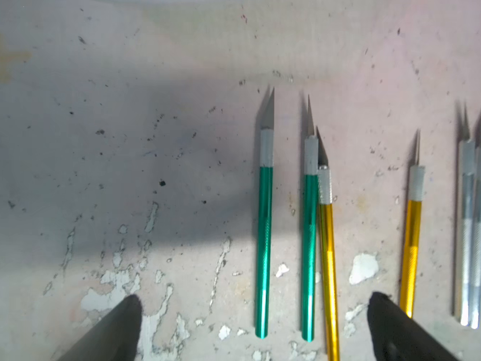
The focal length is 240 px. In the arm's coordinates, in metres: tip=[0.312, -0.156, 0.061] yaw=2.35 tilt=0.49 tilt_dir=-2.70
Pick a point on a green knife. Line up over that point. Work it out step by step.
Green knife: pixel (264, 228)
Going straight down, the gripper lands at: (241, 251)
Offset right in the image ≈ 0.013 m
Offset up in the image ≈ 0.012 m
Image right, in the arm's axes = (cos(yaw), sin(yaw)) = (cos(2.35), sin(2.35)) = (-0.703, 0.711)
Image up, in the arm's axes = (-sin(yaw), cos(yaw)) = (-0.711, -0.703)
Move = offset right × image right + offset up × image up = 0.013 × (-0.703, 0.711) + 0.012 × (-0.711, -0.703) = (-0.018, 0.001) m
New position = tip + move = (0.312, -0.156) + (-0.018, 0.001) = (0.294, -0.155) m
Length of the move = √((-0.018)² + 0.001²) = 0.018 m
Lined up to begin with (within 0.02 m)? 0.018 < 0.02, so yes
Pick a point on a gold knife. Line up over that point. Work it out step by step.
Gold knife: pixel (410, 239)
Going straight down, the gripper lands at: (241, 251)
Offset right in the image ≈ 0.107 m
Offset up in the image ≈ 0.001 m
Image right, in the arm's axes = (cos(yaw), sin(yaw)) = (cos(2.35), sin(2.35)) = (-0.703, 0.711)
Image up, in the arm's axes = (-sin(yaw), cos(yaw)) = (-0.711, -0.703)
Move = offset right × image right + offset up × image up = 0.107 × (-0.703, 0.711) + 0.001 × (-0.711, -0.703) = (-0.076, 0.075) m
New position = tip + move = (0.312, -0.156) + (-0.076, 0.075) = (0.236, -0.081) m
Length of the move = √((-0.076)² + 0.075²) = 0.107 m
Lined up to begin with (within 0.02 m)? 0.107 ≥ 0.02, so no
